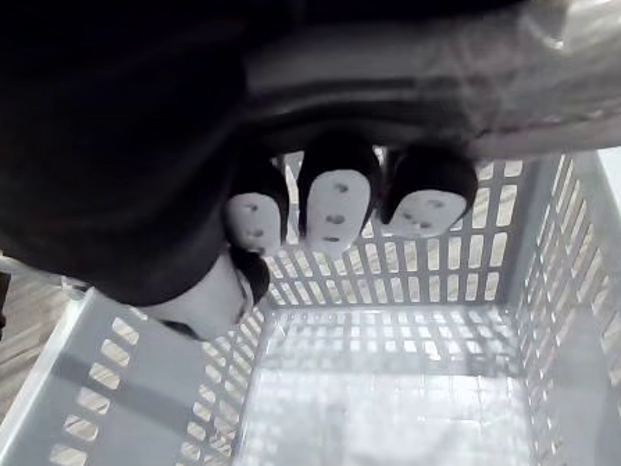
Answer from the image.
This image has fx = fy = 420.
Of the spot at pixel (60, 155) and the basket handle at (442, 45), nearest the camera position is the spot at pixel (60, 155).
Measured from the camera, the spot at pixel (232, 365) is 351mm away.
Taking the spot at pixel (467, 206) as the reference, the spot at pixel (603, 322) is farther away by 117mm.
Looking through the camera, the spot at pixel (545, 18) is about 70mm away.
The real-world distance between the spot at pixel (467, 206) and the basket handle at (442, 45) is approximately 30mm.
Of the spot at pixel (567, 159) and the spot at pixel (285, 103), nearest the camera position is the spot at pixel (285, 103).
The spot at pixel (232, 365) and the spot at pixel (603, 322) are 256mm apart.
